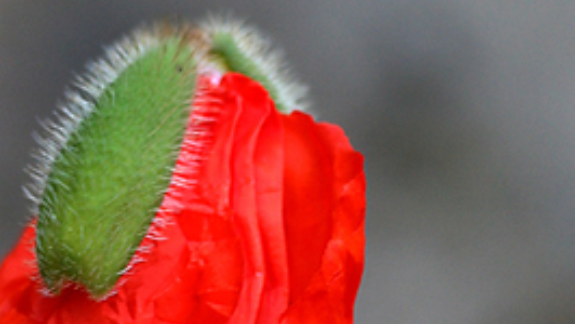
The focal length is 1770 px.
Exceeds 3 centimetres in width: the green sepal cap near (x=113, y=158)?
no
